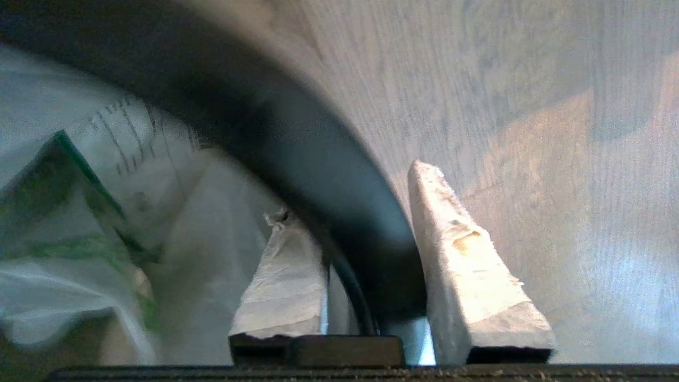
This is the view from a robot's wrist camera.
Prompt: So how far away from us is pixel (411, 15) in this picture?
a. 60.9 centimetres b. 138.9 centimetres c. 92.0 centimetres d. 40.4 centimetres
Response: d.

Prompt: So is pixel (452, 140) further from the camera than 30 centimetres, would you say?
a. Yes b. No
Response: a.

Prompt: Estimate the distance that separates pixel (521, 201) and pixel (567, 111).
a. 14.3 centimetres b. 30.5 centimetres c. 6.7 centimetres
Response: a.

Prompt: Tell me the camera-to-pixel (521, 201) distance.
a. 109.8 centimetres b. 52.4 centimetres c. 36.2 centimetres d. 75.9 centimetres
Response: b.

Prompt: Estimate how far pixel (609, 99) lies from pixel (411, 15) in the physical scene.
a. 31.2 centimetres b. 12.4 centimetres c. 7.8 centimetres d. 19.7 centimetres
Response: a.

